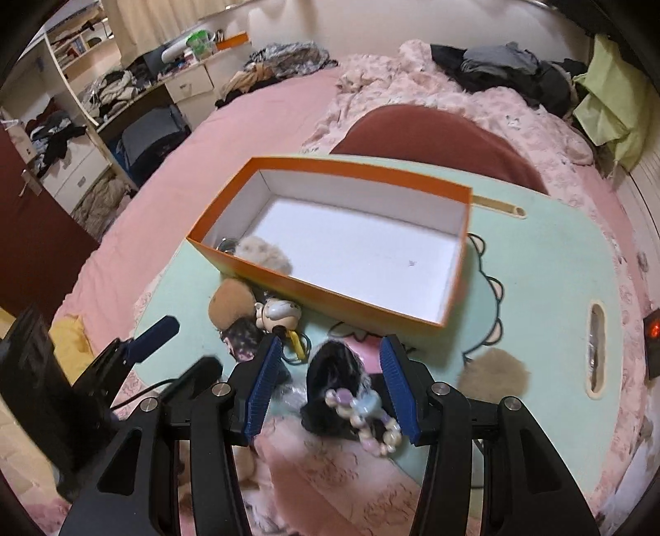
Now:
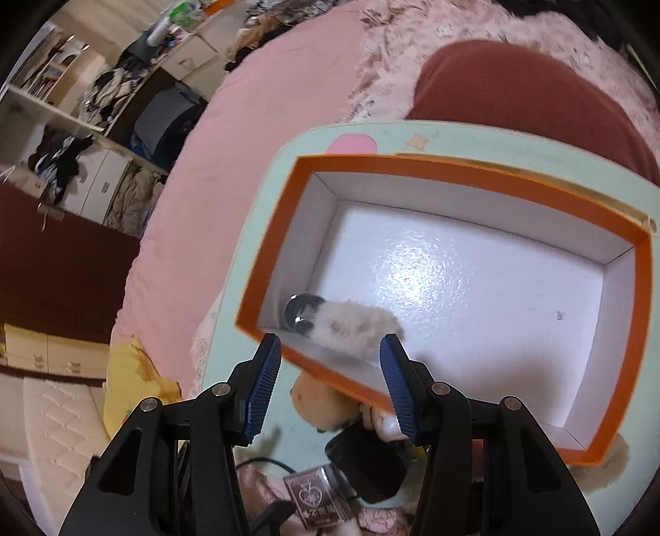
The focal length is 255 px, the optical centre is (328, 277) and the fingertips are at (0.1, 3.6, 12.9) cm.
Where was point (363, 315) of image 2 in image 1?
[264, 242]
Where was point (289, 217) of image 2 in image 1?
[235, 192]
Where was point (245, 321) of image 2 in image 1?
[194, 237]
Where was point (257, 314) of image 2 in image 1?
[202, 237]
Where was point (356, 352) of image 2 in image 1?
[256, 261]
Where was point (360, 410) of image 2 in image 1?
[255, 304]
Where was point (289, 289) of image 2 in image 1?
[224, 234]
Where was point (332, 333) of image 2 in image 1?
[244, 251]
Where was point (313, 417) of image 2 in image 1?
[219, 315]
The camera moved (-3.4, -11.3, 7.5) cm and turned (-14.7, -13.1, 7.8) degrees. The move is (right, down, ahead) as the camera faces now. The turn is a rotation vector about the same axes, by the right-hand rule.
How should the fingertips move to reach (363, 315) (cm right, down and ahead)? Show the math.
Match in image 1: (264, 242)
Lens distortion: small
Corrected for the turn = (264, 242) rotated by (14.7, 13.1, -7.8) degrees = (313, 179)
Disparity in y = 179 − 315 = -136 px
Pixels from centre = 179 − 277 = -98 px
Depth = (focal length × move down − pixels from centre × move ahead) / disparity = (255 × (-11.3) − (-98) × 7.5) / (-136) = (-2881.5 − (-735)) / (-136) = -2146.5 / (-136) = 15.8 cm
Right of the camera = (x − centre x) × depth / focal length = (363 − 328) × 15.8 / 255 = 2.2 cm
Down from the camera = (y − centre y) × depth / focal length = (315 − 277) × 15.8 / 255 = 2.4 cm
Offset = (right, down, depth) − fingertips = (2.2, 2.4, 15.8) − (0.1, 3.6, 12.9) = (2.1, -1.2, 2.9) cm
Between the fingers? no
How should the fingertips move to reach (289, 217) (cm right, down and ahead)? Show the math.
Match in image 1: (235, 192)
Lens distortion: too large to triangulate
Estimated depth ≈ 17.7 cm
Right of the camera = (x − centre x) × depth / focal length = (289 − 328) × 17.7 / 255 = -2.7 cm
Down from the camera = (y − centre y) × depth / focal length = (217 − 277) × 17.7 / 255 = -4.2 cm
Offset = (right, down, depth) − fingertips = (-2.7, -4.2, 17.7) − (0.1, 3.6, 12.9) = (-2.8, -7.8, 4.8) cm
Between the fingers? no
